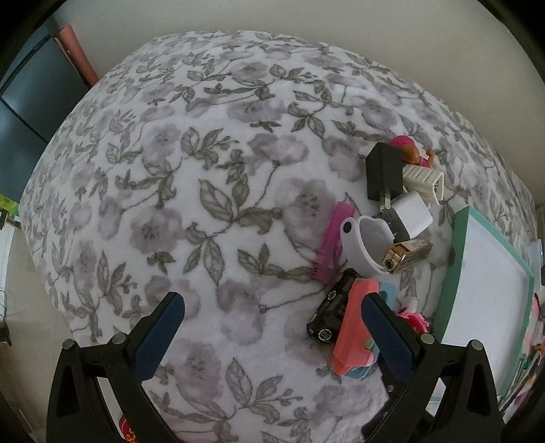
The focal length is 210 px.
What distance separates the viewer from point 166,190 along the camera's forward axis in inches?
8.32

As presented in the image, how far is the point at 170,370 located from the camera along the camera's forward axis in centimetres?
16.3

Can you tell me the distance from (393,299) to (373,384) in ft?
0.346

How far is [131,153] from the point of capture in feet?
0.751

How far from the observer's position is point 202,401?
0.507 ft

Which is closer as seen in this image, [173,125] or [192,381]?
[192,381]

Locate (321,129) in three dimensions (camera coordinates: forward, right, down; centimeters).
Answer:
(22.6, 6.0, -12.7)

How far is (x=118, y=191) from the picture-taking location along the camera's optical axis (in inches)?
8.46

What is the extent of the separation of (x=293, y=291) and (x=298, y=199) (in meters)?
0.089

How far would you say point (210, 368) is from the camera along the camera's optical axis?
6.50 inches

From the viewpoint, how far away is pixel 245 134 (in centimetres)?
22.5

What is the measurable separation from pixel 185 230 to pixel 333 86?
0.935 feet

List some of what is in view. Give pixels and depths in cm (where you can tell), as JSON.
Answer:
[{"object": "pink comb", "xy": [329, 246], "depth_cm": 18.5}, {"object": "black toy car", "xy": [332, 317], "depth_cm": 15.6}, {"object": "white band", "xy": [360, 246]}]

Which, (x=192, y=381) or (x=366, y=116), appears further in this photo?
(x=366, y=116)

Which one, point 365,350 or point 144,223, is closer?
point 365,350

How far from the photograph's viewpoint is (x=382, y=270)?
0.153 meters

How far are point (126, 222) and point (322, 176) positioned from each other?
22.9 centimetres

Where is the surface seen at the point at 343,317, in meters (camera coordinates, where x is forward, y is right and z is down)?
(0.153, 0.058, 0.067)
